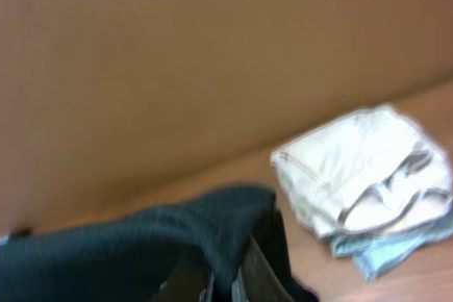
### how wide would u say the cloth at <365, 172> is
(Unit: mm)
285

